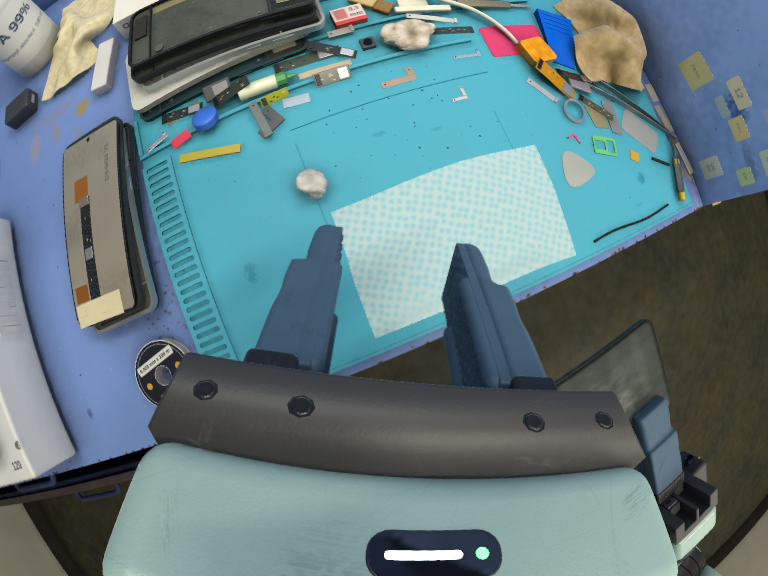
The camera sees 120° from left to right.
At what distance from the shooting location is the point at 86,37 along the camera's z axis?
0.752 feet

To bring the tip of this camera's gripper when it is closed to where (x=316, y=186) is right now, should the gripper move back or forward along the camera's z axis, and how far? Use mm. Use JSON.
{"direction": "forward", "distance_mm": 91}

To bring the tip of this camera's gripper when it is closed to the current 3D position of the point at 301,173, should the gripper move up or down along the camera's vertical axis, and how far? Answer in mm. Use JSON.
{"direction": "up", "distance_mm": 70}

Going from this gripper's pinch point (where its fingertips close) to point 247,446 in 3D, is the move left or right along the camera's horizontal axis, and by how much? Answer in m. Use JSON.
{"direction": "left", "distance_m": 0.026}

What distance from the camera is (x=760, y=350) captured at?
47.06 inches

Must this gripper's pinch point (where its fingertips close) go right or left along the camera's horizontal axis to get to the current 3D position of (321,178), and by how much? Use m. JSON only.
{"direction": "left", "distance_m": 0.048}

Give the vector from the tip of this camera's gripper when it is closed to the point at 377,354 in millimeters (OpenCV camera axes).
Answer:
(-9, 57, 105)

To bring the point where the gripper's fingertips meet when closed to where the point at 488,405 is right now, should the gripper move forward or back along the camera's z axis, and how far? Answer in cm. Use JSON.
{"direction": "back", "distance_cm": 8.8}

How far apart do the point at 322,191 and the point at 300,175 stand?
1.9 centimetres

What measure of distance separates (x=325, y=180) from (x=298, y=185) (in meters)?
0.019

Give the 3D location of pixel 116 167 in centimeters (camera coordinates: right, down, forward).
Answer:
(-20.6, -9.3, 22.1)

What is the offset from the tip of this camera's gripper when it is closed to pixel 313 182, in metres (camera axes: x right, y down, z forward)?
(-0.053, -0.062, 0.089)

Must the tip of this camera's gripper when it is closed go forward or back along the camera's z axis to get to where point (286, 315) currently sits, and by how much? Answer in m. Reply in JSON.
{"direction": "back", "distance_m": 0.060}

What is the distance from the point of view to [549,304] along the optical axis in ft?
3.560

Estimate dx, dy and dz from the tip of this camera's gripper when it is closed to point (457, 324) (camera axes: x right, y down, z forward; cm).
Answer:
(2.2, 2.3, -2.2)

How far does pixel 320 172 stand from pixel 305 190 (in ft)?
0.061

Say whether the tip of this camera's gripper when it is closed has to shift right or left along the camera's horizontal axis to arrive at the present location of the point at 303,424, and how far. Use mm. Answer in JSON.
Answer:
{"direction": "left", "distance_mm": 18}

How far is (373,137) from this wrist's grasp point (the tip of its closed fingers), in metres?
0.149

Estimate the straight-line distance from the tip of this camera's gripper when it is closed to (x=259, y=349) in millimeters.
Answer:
84

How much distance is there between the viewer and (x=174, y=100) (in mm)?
246
